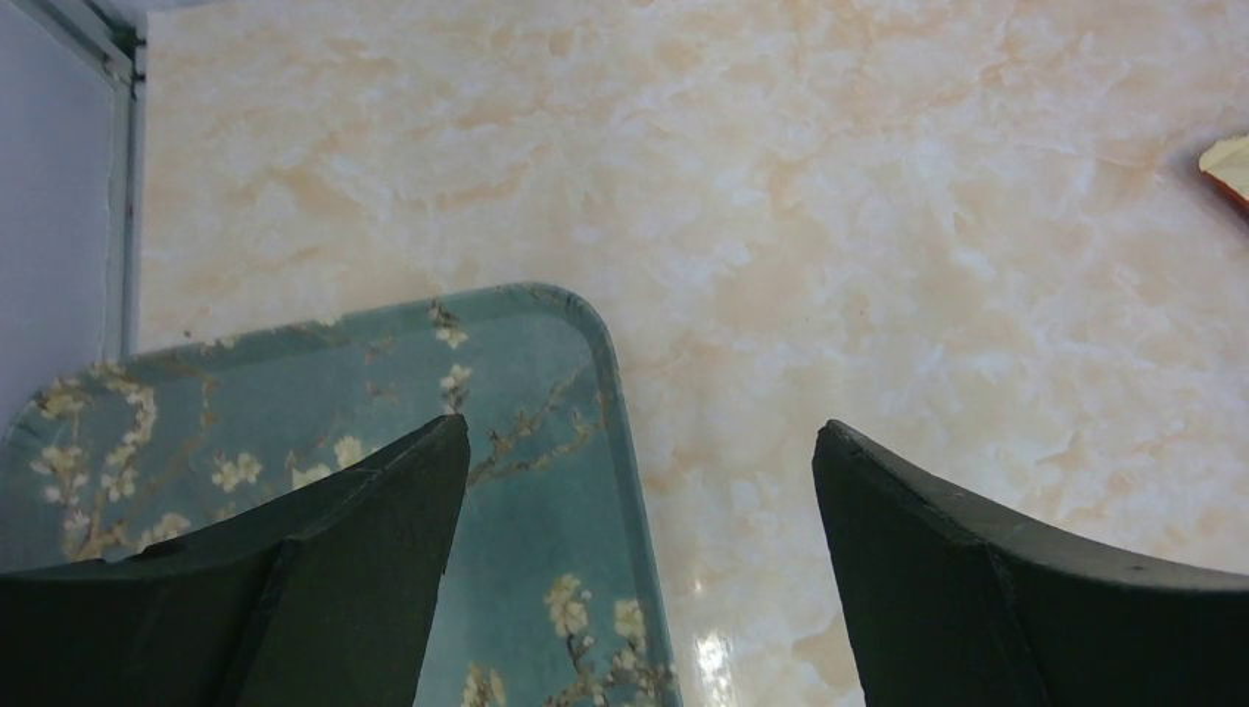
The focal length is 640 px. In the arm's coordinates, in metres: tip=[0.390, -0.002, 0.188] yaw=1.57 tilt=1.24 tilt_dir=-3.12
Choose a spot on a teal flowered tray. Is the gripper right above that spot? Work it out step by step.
Teal flowered tray: pixel (162, 441)
Spot straight below the gripper: (653, 520)
Offset right in the image ≈ -0.249 m
Offset up in the image ≈ 0.036 m
Image right, in the arm's axes = (cos(yaw), sin(yaw)) = (cos(1.57), sin(1.57)) = (0.001, 1.000)
Image up, in the arm's axes = (-sin(yaw), cos(yaw)) = (-1.000, 0.001)
Move = offset right · image right + offset up · image up = -0.249 · (0.001, 1.000) + 0.036 · (-1.000, 0.001) = (-0.036, -0.249) m
New position = tip + move = (0.390, -0.002) + (-0.036, -0.249) = (0.354, -0.251) m
Length of the move = √((-0.036)² + (-0.249)²) = 0.252 m
Lined up (within 0.02 m)? 0.252 ≥ 0.02, so no
